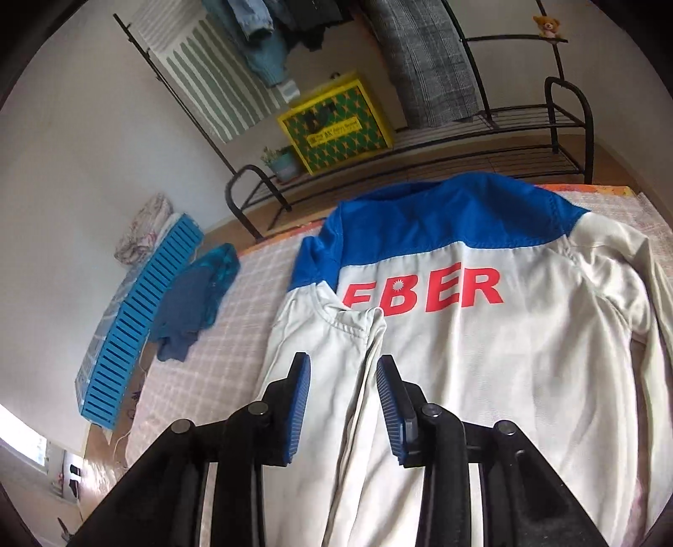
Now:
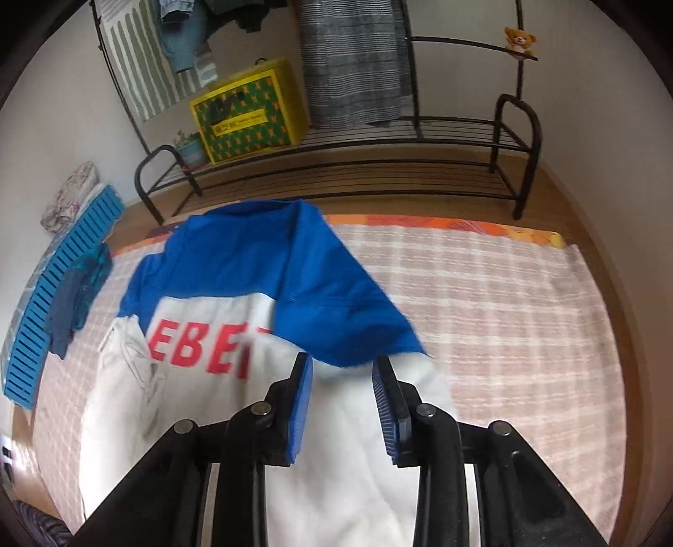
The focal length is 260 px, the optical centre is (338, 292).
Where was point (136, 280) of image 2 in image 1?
[307, 255]
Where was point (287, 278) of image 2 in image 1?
[475, 229]
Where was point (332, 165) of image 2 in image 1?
[418, 166]
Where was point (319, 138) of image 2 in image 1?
[408, 140]
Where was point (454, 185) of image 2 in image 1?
[529, 169]
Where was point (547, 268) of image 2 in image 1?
[629, 211]
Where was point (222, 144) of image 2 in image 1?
[318, 154]
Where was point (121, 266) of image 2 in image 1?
[254, 263]
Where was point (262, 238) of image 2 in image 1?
[434, 207]
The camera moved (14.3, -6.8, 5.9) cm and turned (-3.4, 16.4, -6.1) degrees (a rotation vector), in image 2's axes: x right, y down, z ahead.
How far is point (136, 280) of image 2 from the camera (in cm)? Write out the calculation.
In image 1: (307, 255)
Lens distortion: too large to triangulate
Estimated depth ≈ 28.0 cm
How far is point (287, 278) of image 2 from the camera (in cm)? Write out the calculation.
In image 1: (475, 229)
Lens distortion: too large to triangulate
Estimated depth ≈ 25.7 cm
